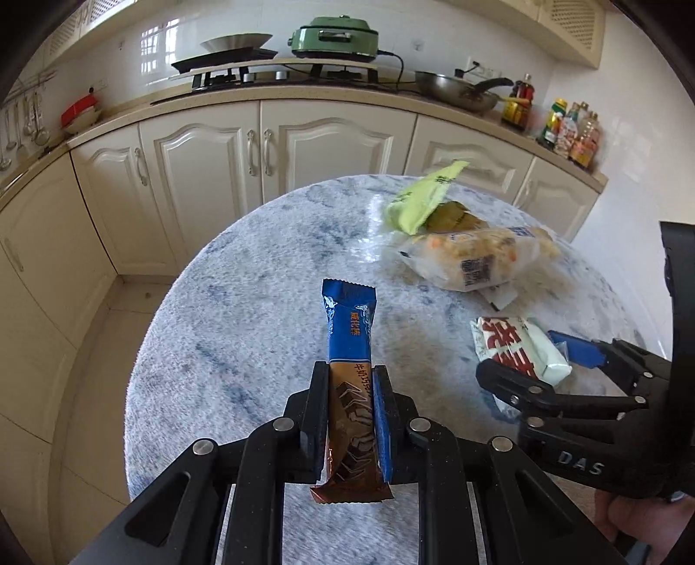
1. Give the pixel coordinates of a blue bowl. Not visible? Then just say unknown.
unknown
